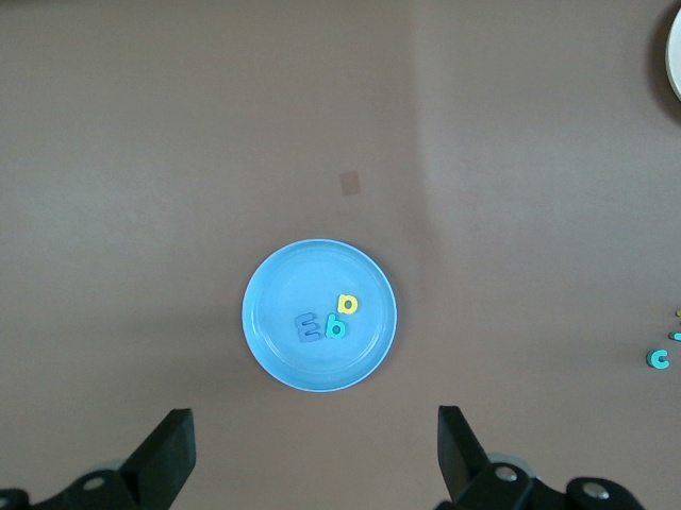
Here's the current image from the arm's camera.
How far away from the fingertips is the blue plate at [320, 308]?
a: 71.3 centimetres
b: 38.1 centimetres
b
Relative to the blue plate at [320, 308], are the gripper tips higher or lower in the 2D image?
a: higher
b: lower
b
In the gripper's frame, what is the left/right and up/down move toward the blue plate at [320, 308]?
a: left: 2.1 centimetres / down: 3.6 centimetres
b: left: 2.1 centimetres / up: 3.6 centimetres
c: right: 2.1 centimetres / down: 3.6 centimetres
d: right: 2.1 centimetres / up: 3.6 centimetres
a
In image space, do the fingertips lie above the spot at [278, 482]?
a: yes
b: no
a
